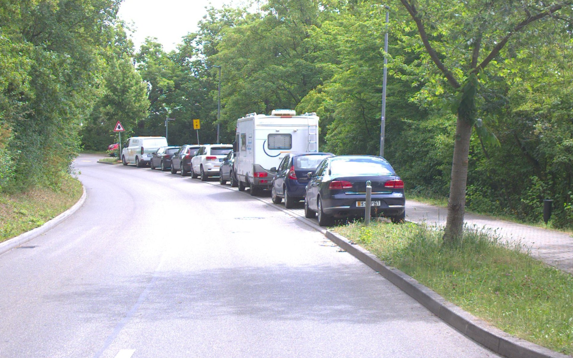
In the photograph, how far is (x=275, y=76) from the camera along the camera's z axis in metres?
58.2

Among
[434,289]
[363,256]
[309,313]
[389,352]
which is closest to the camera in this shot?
[389,352]

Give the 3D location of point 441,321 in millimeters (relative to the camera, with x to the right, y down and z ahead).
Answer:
(1453, 1327, 9659)

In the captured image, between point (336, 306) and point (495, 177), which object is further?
point (495, 177)

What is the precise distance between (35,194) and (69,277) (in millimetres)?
15570

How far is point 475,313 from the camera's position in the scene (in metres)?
9.24

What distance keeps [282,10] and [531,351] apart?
183ft

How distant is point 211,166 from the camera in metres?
49.4

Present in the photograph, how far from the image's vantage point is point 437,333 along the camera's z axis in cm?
903

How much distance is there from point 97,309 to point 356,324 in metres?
2.73

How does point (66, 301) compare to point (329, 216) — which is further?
point (329, 216)

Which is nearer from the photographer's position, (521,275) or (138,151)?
(521,275)

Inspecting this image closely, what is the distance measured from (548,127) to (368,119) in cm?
2179

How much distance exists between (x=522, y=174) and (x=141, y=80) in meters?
49.3

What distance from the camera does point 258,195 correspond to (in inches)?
1410

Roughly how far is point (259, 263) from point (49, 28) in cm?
1559

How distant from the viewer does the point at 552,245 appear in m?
15.9

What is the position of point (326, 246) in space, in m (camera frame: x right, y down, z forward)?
(0.68, 1.14, 17.51)

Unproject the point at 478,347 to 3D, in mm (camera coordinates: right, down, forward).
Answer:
(1551, 1358, 8350)

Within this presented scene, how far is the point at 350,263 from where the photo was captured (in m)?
14.9

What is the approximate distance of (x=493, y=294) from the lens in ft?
34.7

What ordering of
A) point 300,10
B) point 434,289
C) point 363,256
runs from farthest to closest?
point 300,10, point 363,256, point 434,289

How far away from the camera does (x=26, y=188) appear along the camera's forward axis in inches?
1109
